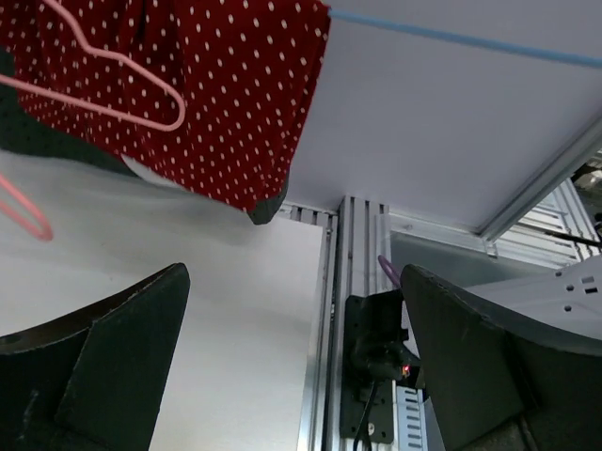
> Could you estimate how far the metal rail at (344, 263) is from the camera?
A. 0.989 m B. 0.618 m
B
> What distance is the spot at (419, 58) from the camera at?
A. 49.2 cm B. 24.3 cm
A
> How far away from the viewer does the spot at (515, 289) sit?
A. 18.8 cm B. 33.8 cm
B
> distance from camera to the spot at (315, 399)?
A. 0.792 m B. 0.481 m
B
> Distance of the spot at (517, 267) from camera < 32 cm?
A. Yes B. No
B
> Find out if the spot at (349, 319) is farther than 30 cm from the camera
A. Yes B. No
A
